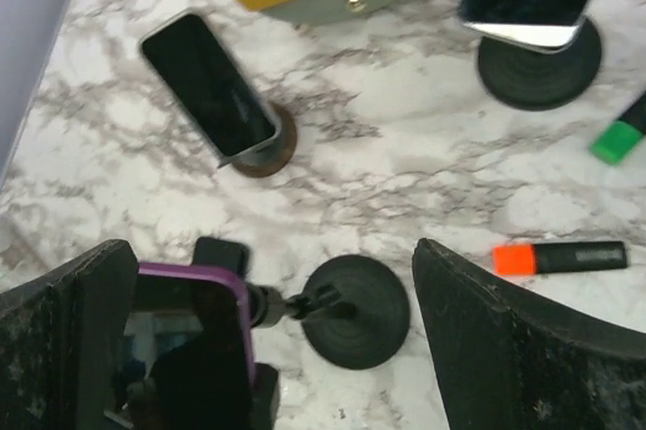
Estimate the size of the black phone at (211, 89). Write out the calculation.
True span ≈ 14.8 cm
Opposite edges: (165, 26), (256, 149)
Apparent span = √((256 - 165)² + (149 - 26)²) = 153 px
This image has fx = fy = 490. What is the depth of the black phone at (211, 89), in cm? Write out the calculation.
Distance from the camera = focal length · true span / apparent span = 490 · 14.8 / 153 = 47.4 cm
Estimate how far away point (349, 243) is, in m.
0.508
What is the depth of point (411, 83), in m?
0.520
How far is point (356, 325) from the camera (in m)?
0.468
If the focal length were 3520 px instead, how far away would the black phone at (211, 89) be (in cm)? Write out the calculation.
Distance from the camera = focal length · true span / apparent span = 3520 · 14.8 / 153 = 340.5 cm
